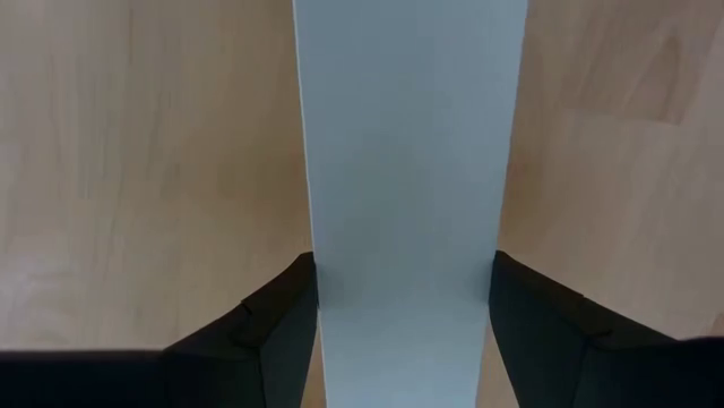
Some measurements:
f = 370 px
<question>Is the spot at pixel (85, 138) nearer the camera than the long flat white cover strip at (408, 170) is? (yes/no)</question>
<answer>No</answer>
